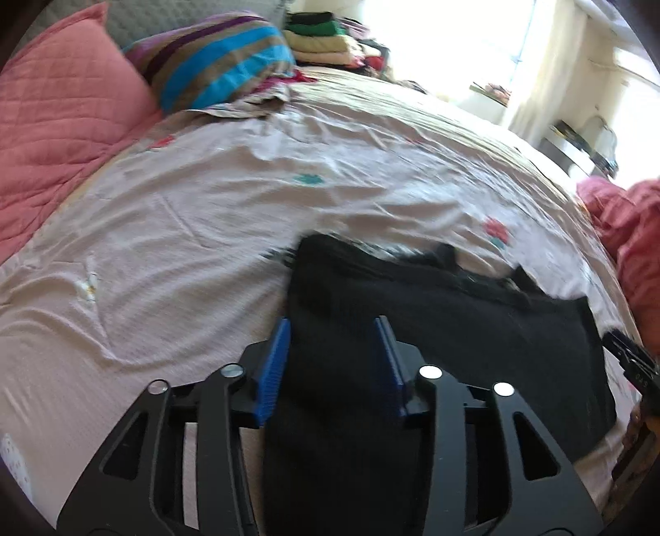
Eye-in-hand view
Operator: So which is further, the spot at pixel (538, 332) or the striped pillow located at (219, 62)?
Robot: striped pillow located at (219, 62)
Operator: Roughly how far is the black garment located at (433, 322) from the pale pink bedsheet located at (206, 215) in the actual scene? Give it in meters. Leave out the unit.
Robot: 0.238
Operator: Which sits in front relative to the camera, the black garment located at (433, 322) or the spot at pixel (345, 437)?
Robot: spot at pixel (345, 437)
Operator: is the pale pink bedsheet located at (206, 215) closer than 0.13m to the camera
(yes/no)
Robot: No.
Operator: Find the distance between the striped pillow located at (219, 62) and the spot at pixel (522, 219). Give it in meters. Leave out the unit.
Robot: 0.730
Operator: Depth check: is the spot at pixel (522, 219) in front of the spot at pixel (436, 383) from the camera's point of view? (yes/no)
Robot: No.
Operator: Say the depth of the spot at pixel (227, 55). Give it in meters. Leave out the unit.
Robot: 0.415
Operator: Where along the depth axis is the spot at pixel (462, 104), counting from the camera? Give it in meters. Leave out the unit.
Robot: 2.005
